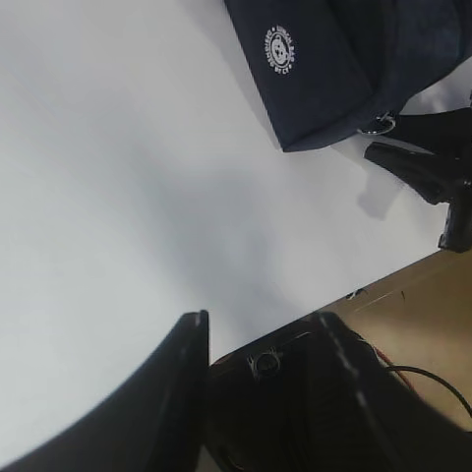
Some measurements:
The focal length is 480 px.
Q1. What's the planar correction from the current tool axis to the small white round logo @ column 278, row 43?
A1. 17 mm to the right and 65 mm up.

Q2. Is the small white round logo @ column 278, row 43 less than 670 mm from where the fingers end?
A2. Yes.

